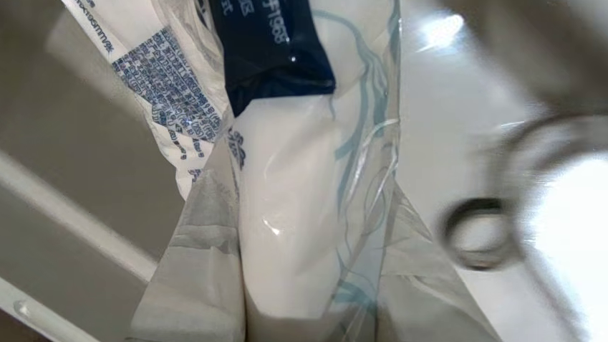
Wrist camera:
Can you see whether the spot at pixel column 474, row 222 or the spot at pixel column 582, row 12 is farther from the camera? Answer: the spot at pixel column 474, row 222
I want the one farther from the camera, the spot at pixel column 556, row 87 or the spot at pixel column 31, row 60. Answer: the spot at pixel column 556, row 87
Please report the distance between the lens and the spot at pixel column 430, row 7. Answer: 0.372 m
How distant is the spot at pixel column 559, row 133 from the spot at pixel column 566, row 210? Answer: 0.061 m
Report the depth value at the spot at pixel column 566, row 210. Answer: 0.394 m
Could you work out the distance between the spot at pixel column 556, row 87 and the spot at pixel column 31, row 60? Answer: 0.408 m
So is the spot at pixel column 559, row 133 further from the camera than 0.2 m, would you say? (Y/N) Answer: Y
